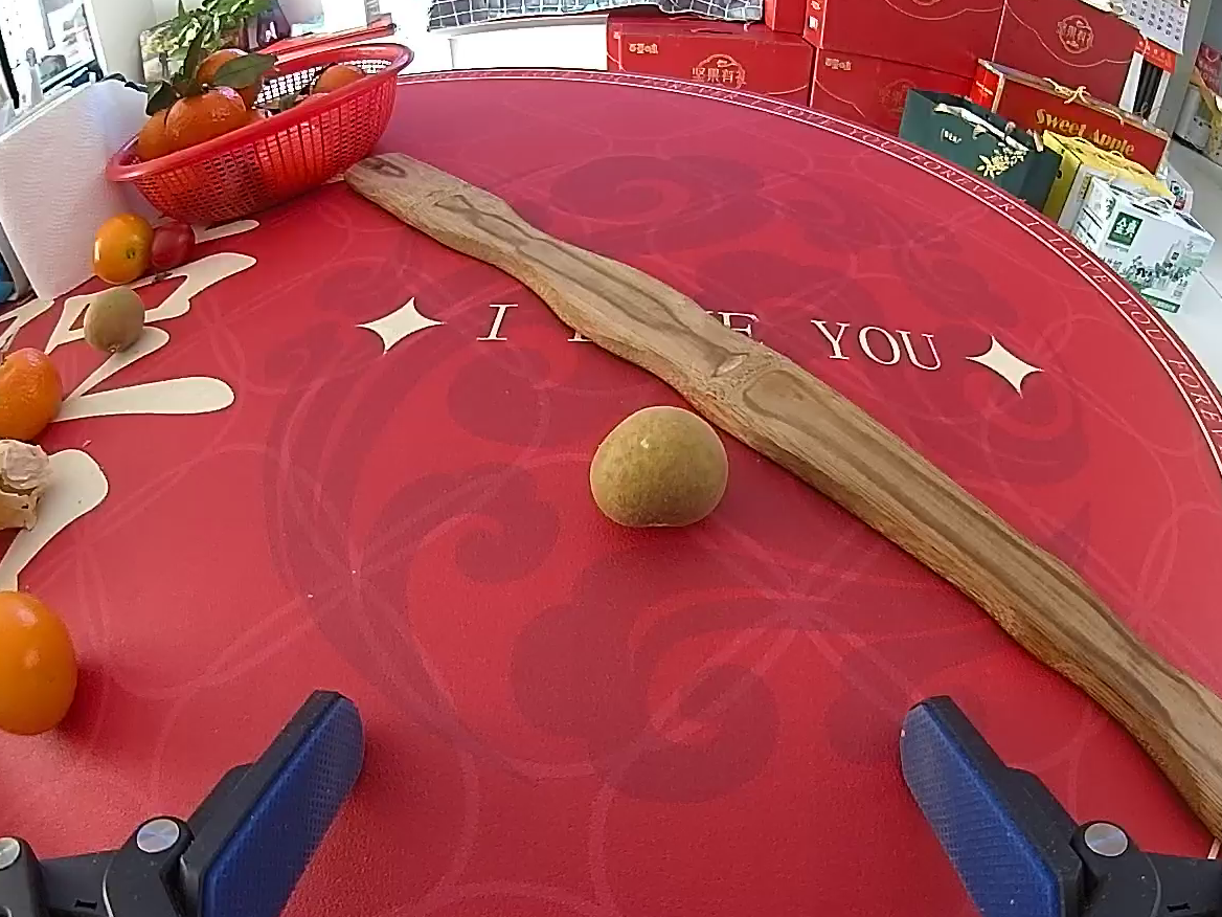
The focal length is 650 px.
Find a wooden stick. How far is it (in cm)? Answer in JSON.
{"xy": [833, 427], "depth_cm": 14.5}
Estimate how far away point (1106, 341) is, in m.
0.190
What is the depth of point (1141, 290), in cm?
97.8
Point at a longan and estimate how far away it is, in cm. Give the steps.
Location: (657, 466)
Edges: (589, 468), (728, 464)
Size in the image = sqrt((728 - 589)^2 + (468 - 464)^2) = 139 px
Real size ≈ 2.8 cm
Depth = focal length * real size / size in the image = 650 * 2.8 / 139 = 13.1 cm
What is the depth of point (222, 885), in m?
0.057
